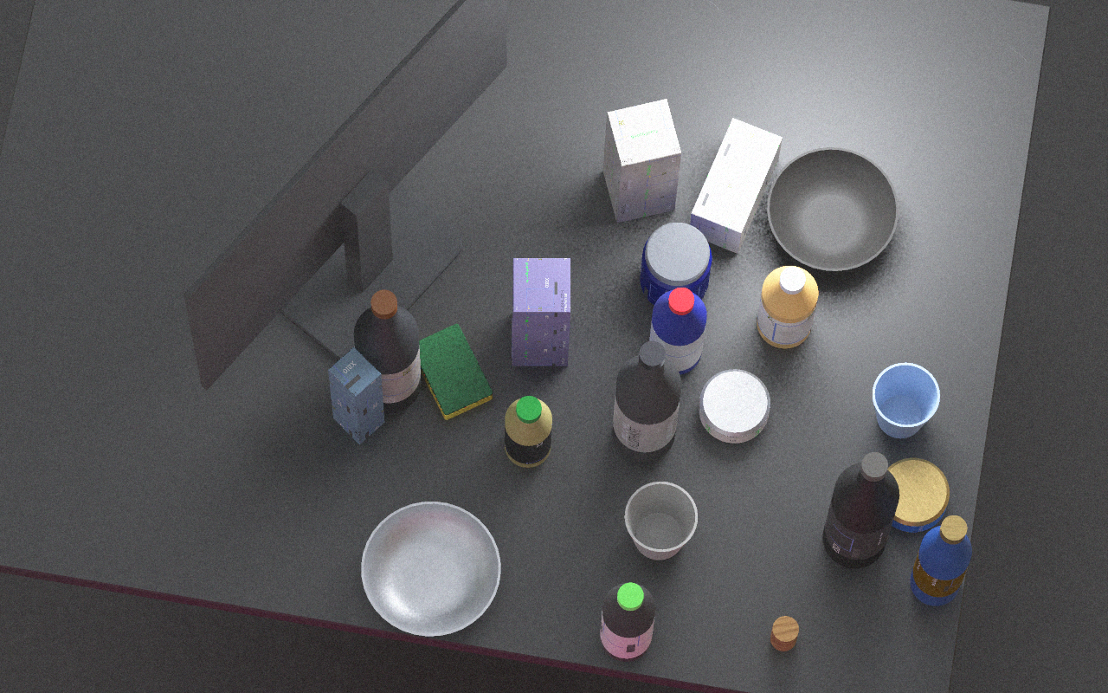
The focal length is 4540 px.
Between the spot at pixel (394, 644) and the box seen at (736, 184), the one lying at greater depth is the spot at pixel (394, 644).
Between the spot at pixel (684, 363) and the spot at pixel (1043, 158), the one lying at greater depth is the spot at pixel (1043, 158).
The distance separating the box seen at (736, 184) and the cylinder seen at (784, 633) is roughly 0.55m.
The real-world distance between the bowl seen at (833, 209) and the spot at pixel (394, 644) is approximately 1.11m.
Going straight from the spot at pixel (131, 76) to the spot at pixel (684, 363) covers 0.78m.
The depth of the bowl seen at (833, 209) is 5.54m.
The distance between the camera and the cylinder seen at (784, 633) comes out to 5.33m.
